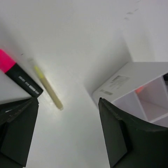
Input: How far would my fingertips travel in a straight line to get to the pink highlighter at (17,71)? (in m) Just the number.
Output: 0.133
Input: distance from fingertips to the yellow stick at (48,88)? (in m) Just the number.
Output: 0.137
